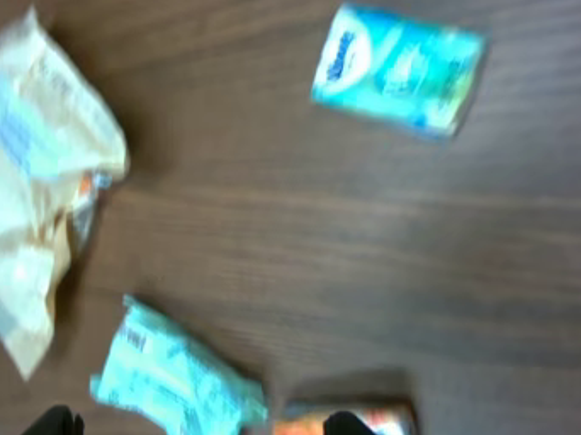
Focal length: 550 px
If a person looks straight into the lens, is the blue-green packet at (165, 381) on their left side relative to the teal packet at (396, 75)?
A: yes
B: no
B
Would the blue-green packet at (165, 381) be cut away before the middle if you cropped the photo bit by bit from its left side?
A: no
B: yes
B
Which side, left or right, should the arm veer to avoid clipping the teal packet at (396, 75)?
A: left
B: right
A
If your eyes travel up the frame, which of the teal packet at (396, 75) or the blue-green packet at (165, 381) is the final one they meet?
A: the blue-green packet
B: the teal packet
B
